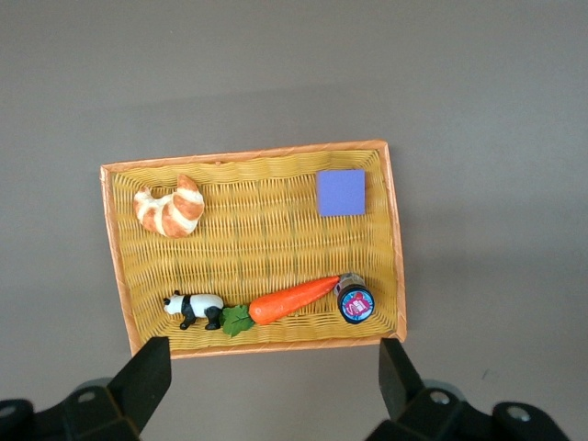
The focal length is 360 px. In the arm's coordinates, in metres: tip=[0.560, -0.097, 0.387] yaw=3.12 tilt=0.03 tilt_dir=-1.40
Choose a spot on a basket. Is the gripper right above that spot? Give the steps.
Basket: at (262, 241)
Going straight down, the gripper lands at: (292, 250)
Offset right in the image ≈ -0.045 m
Offset up in the image ≈ 0.015 m
Image right, in the arm's axes = (cos(yaw), sin(yaw)) = (cos(3.12), sin(3.12)) = (-1.000, 0.022)
Image up, in the arm's axes = (-sin(yaw), cos(yaw)) = (-0.022, -1.000)
Move = offset right × image right + offset up × image up = -0.045 × (-1.000, 0.022) + 0.015 × (-0.022, -1.000) = (0.045, -0.016) m
New position = tip + move = (0.560, -0.097) + (0.045, -0.016) = (0.605, -0.113) m
Distance to move = √(0.045² + (-0.016)²) = 0.048 m
Lined up (within 0.02 m)? 0.048 ≥ 0.02, so no
